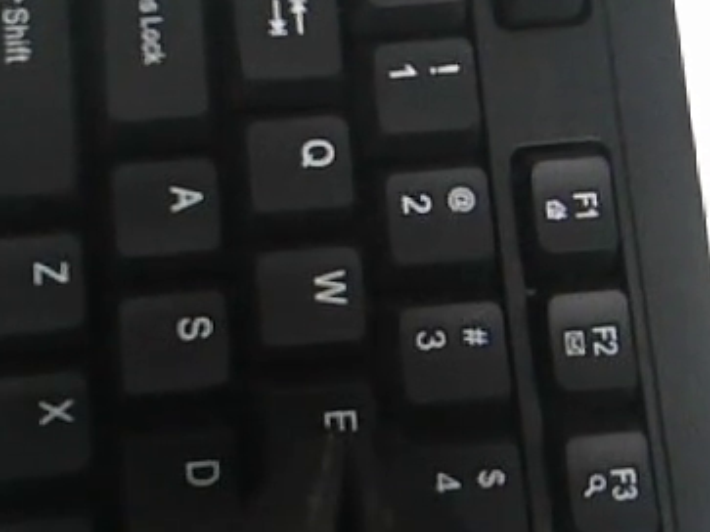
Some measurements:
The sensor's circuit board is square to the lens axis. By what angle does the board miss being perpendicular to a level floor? 80 degrees
